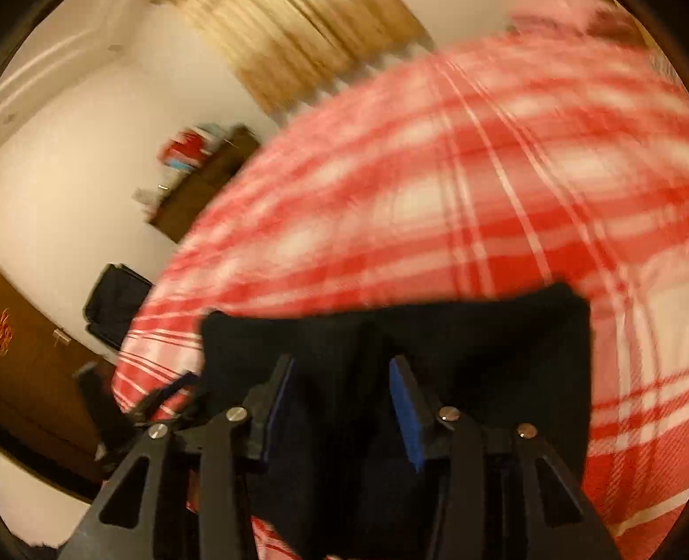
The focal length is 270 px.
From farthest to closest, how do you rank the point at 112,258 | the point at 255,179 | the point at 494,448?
the point at 112,258
the point at 255,179
the point at 494,448

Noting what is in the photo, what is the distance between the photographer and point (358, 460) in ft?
0.403

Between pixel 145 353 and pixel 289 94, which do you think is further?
pixel 289 94

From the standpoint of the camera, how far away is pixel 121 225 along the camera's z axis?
1.631 meters

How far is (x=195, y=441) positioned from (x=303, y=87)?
2.402 m

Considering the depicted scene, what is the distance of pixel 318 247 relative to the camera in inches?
11.53

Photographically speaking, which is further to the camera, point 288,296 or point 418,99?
point 418,99

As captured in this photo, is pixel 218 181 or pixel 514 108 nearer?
pixel 514 108

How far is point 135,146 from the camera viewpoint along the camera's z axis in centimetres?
172.8

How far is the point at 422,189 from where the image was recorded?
0.814 ft

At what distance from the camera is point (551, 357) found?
0.327ft

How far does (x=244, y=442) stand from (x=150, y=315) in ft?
2.122

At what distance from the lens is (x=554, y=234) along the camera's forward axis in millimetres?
135

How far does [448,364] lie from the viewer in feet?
0.423

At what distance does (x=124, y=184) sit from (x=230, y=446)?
2610 millimetres

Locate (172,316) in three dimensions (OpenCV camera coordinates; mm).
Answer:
(-338, 69, 452)

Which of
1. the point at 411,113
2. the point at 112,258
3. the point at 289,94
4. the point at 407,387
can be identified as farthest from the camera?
the point at 289,94

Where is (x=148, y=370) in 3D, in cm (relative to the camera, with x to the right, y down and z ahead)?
(-36.6, 16.4, 38.6)

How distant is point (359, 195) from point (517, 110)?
0.808ft

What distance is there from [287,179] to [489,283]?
48.8 centimetres

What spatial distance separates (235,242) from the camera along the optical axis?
0.475 m

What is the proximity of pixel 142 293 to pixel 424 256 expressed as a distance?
82.39 inches

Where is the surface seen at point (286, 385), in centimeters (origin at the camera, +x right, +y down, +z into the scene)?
(-2.3, 4.2, 10.1)
